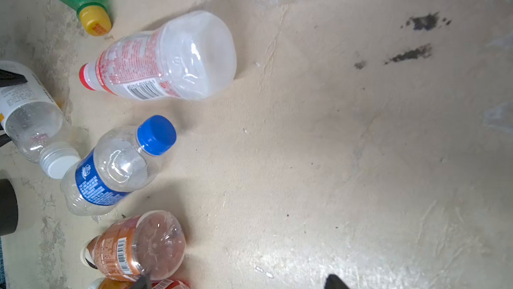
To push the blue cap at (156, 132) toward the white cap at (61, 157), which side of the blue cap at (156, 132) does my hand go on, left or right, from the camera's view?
right
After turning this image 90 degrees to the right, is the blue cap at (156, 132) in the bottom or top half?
top
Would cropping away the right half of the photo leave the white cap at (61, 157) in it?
yes
